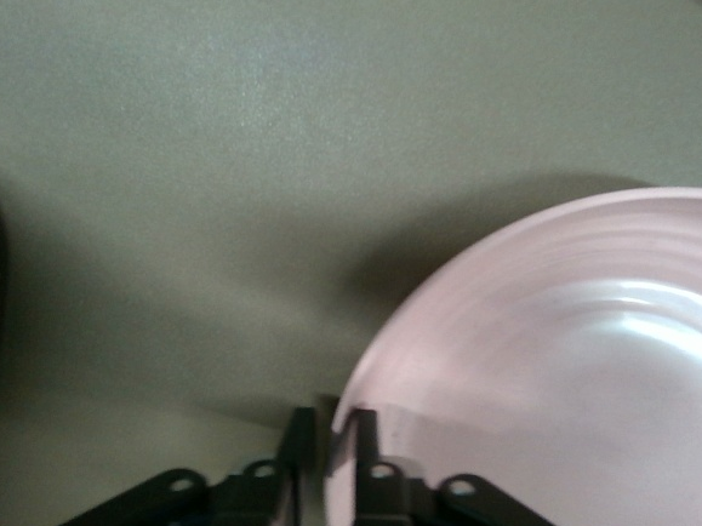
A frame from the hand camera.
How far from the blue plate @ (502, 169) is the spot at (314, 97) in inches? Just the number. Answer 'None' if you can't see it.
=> None
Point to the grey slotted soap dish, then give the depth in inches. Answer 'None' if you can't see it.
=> None
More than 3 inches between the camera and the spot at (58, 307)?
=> yes
